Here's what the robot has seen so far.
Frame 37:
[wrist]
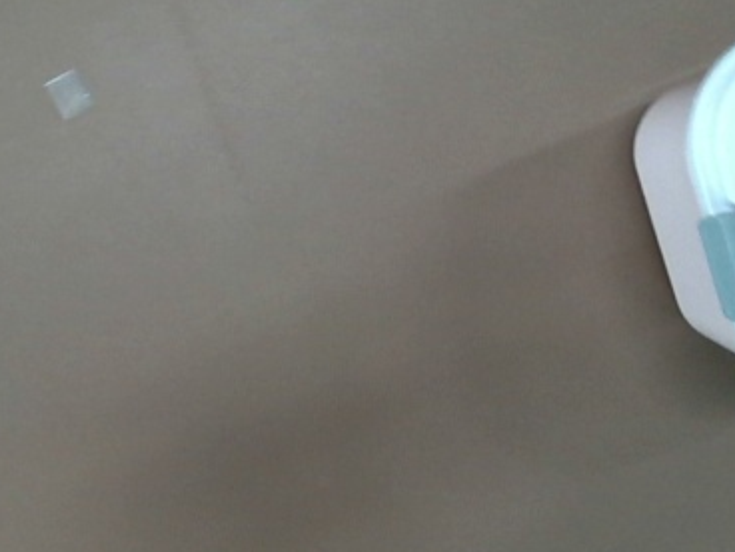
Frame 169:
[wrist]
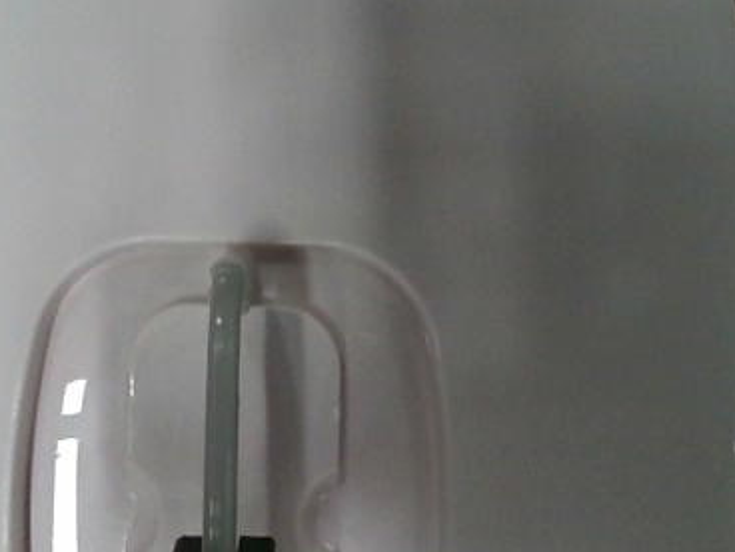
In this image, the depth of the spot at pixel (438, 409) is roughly 21.3 centimeters.
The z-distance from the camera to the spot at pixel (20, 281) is 20.5 centimeters.
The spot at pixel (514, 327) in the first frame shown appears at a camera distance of 59.7 centimeters.
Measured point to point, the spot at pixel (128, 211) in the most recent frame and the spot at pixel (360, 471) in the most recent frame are 9.5 centimeters apart.
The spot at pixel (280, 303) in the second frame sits 21.0 centimeters from the camera.
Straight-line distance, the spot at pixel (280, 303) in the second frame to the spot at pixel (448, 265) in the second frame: 4.7 centimeters.
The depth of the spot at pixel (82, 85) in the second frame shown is 20.9 centimeters.
